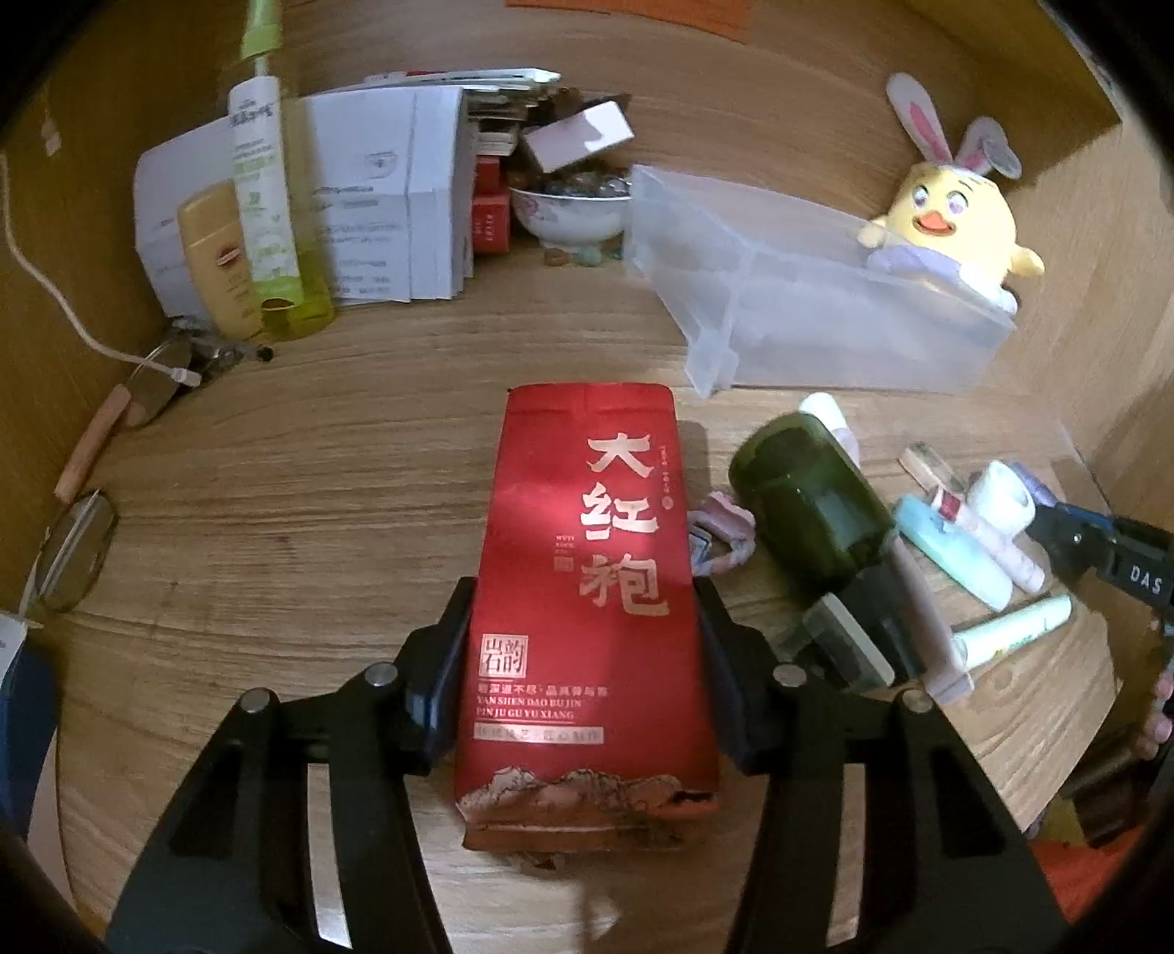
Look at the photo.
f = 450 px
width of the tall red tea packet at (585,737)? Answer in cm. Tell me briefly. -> 5.1 centimetres or so.
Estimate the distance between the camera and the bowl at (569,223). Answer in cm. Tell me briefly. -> Around 27.9 centimetres.
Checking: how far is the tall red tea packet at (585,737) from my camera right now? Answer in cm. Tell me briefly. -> Its depth is about 7.9 centimetres.
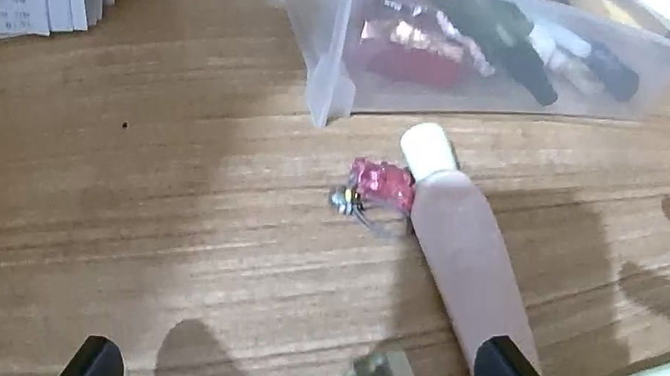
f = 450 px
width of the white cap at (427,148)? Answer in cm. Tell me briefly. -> 2.0 centimetres or so.
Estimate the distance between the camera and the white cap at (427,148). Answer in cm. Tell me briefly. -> Around 17.9 centimetres.
